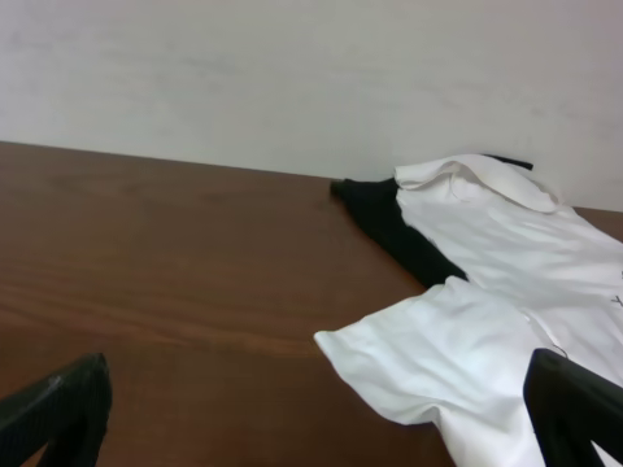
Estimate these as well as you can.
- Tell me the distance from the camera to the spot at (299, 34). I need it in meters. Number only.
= 0.522
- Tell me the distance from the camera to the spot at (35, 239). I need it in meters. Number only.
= 0.414
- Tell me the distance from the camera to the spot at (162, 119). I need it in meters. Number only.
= 0.591
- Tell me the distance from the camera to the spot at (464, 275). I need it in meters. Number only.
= 0.416
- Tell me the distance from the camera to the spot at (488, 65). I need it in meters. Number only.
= 0.525
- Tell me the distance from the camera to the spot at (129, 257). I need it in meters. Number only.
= 0.404
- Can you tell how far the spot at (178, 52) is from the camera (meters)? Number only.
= 0.544
